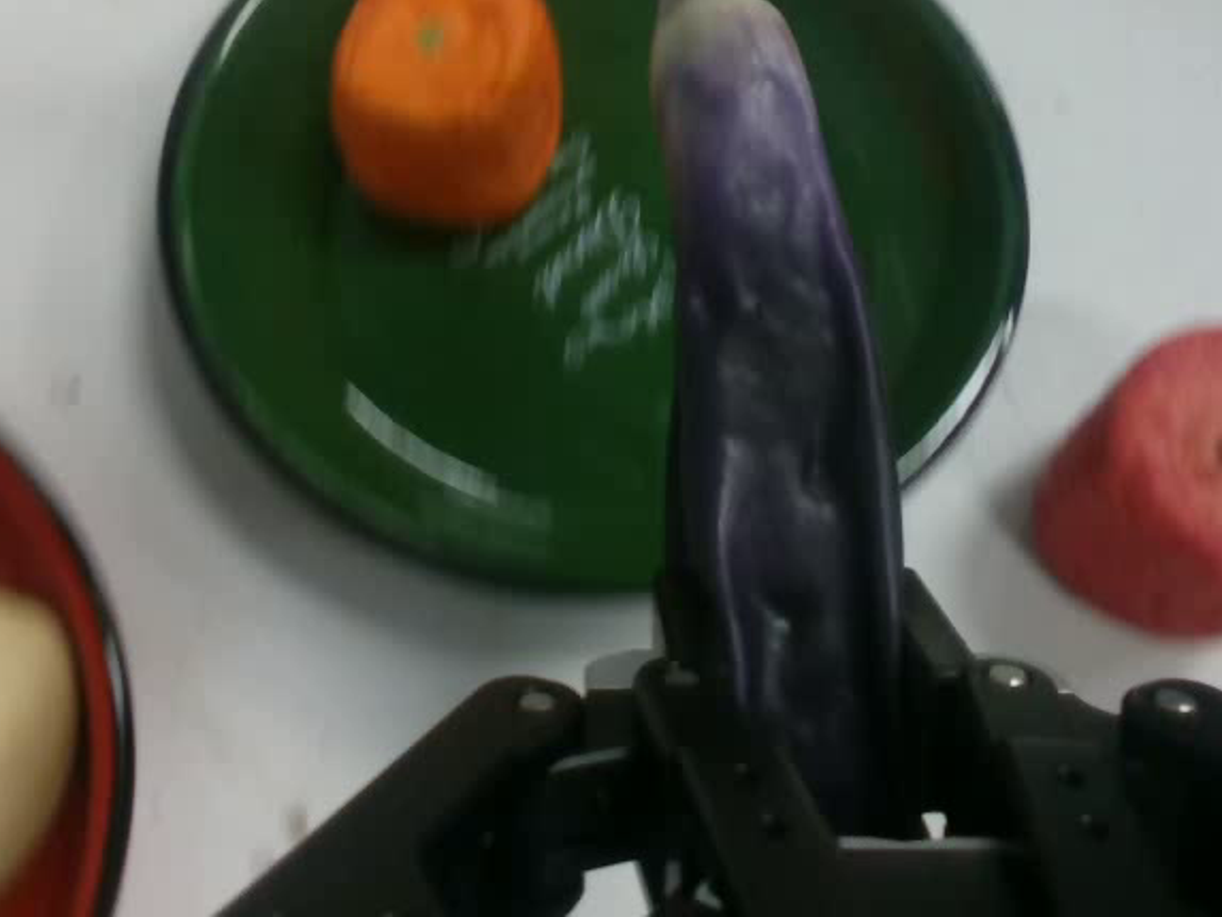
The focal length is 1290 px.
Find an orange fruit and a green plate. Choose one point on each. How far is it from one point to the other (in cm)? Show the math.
Orange fruit: at (446, 84), depth ≈ 32.5 cm
Green plate: at (433, 472), depth ≈ 33.8 cm
Difference across the image ≈ 9.9 cm
Depth difference = 33.8 - 32.5 = 1.3 cm
Distance = sqrt(difference across the image^2 + depth difference^2) = sqrt(9.9^2 + 1.3^2) = 10.0 cm
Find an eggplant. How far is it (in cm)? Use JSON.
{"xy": [777, 429], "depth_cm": 16.4}
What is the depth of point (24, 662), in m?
0.275
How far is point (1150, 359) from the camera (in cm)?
29.6
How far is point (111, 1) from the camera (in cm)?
39.5
